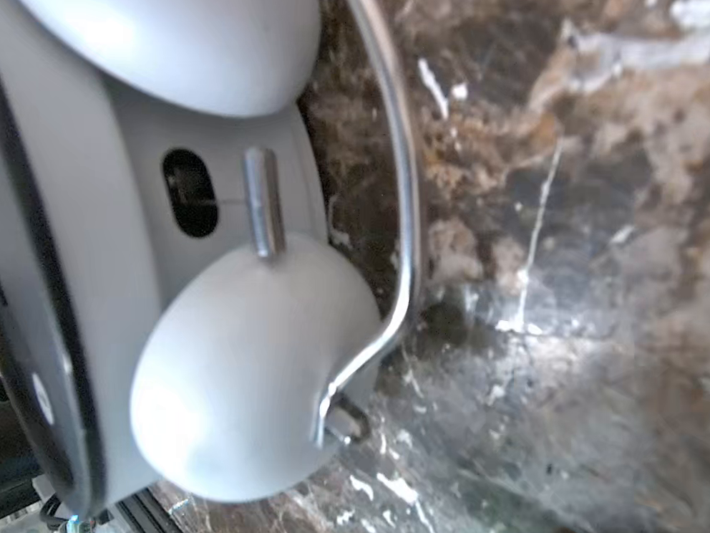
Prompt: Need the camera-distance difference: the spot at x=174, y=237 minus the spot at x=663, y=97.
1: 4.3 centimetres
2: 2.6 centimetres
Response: 2

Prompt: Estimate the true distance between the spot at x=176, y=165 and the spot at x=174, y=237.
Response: 1.2 centimetres.

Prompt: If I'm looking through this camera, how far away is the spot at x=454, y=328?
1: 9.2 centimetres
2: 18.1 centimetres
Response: 1

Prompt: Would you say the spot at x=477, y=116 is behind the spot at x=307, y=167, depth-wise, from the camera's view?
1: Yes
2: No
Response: 2

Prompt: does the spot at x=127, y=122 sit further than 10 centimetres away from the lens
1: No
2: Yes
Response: 1

